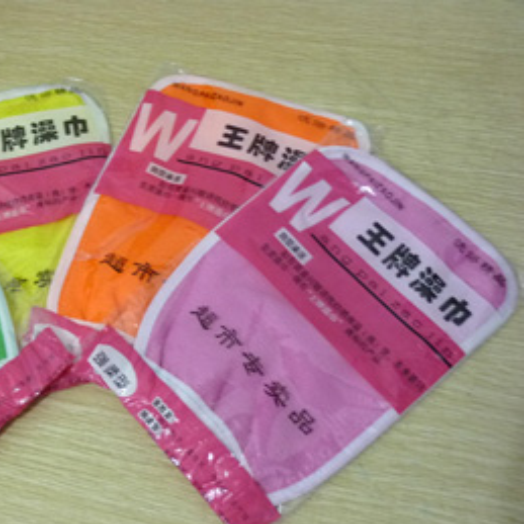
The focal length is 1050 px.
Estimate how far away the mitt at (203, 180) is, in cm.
62.4
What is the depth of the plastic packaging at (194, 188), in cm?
62.4
